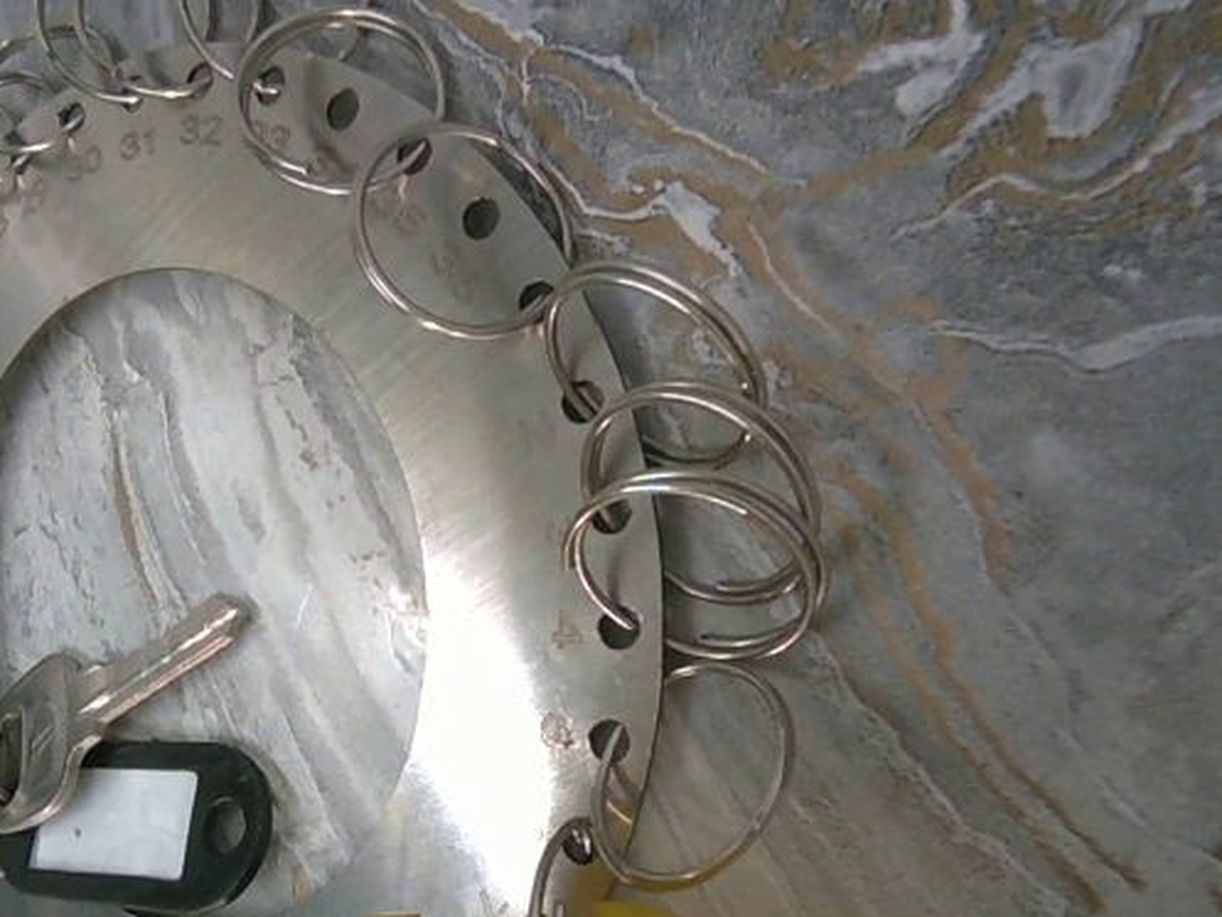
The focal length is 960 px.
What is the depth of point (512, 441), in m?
0.104
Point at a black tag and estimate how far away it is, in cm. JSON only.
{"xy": [163, 834], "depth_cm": 12.6}
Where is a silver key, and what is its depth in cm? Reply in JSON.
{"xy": [55, 714], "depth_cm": 13.8}
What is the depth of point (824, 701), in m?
0.089
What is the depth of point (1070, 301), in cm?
7.8
